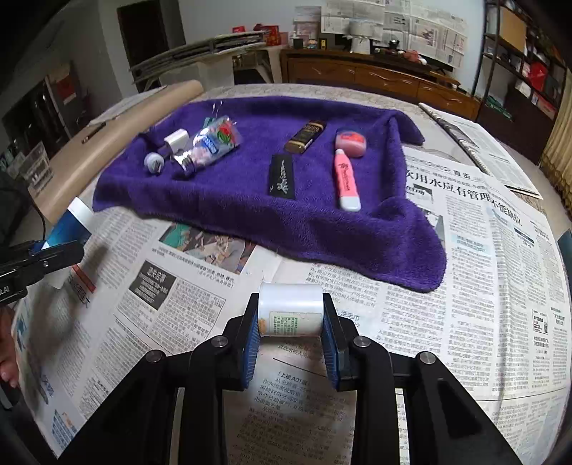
* **camera-to-newspaper at (165, 286) distance:** 14.6 cm
* **the purple towel compared to the small white roll at (289, 309), nearer:** the small white roll
* **the small white roll at (289, 309) physical width:** 3.0 cm
* **distance the small white roll at (289, 309) to the newspaper at (165, 286):** 10.5 cm
